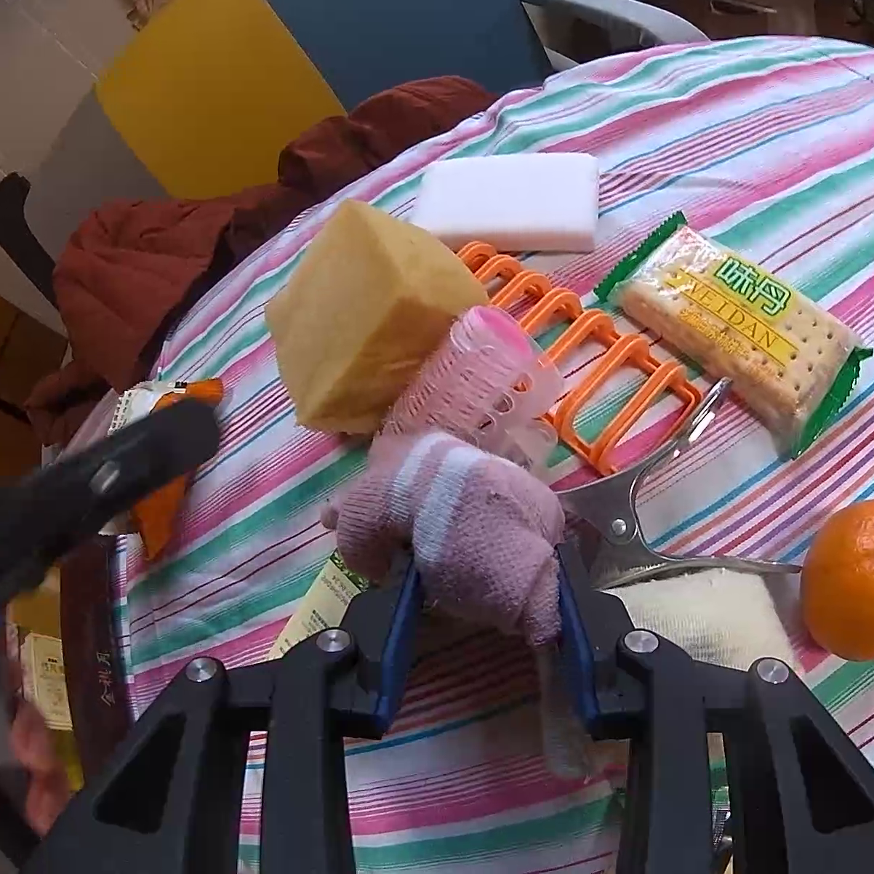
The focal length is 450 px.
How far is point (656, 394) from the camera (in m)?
0.153
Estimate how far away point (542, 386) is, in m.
0.135
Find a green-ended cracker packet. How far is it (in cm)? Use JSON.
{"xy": [747, 327], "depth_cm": 13.8}
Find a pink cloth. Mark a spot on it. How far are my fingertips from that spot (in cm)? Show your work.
Where the fingertips would meet: at (487, 558), depth ≈ 12.9 cm
Pink cloth: at (484, 527), depth ≈ 9.9 cm
Ahead = object depth - fingertip depth = 9.9 - 12.9 = -3.0 cm
Right of the fingertips ≈ -0.1 cm
Down from the fingertips ≈ -1.6 cm
Total distance = √(ahead² + right² + down²) = √((-3.0)² + (-0.1)² + (-1.6)²) = 3.4 cm
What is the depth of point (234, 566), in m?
0.204
